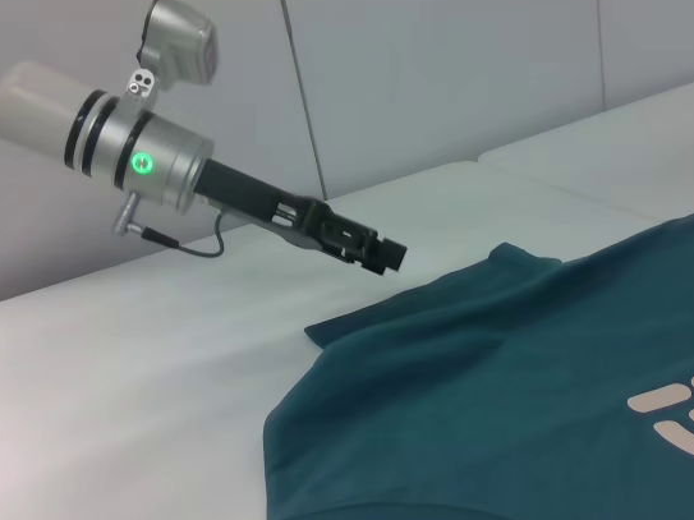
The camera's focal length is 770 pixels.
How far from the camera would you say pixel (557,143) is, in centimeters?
Depth: 89.2 cm.
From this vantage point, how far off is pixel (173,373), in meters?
Its depth is about 0.568 m.
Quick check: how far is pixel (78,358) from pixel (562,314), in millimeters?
I'd say 374 mm.
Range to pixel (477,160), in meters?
About 0.952 m.
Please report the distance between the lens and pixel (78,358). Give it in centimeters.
The depth is 62.4 cm.
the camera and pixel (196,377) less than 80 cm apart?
Yes.
